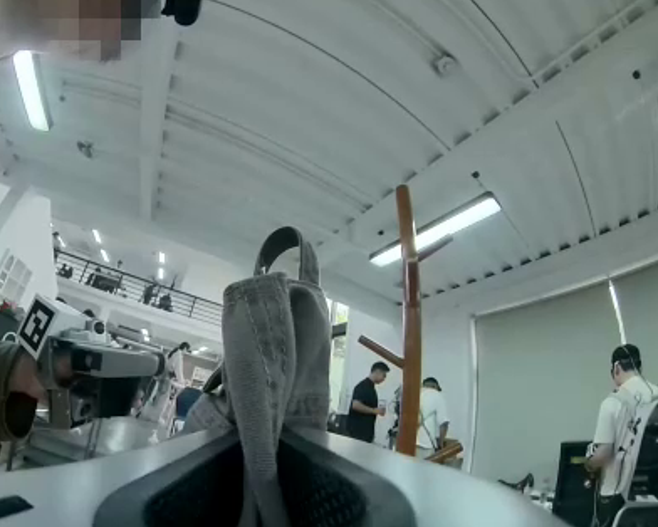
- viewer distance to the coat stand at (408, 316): 19 inches
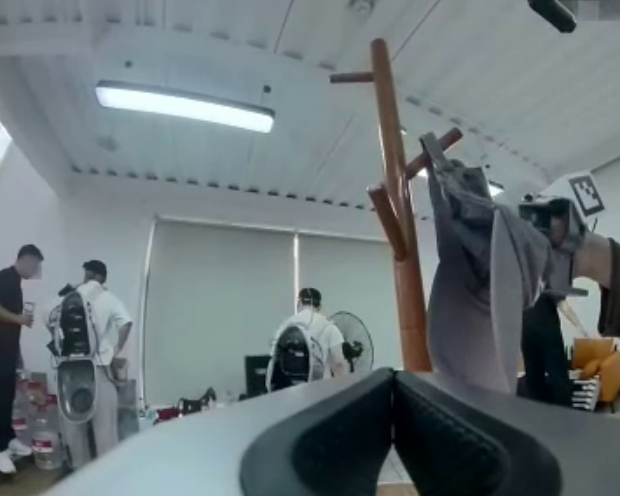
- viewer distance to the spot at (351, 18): 50 inches
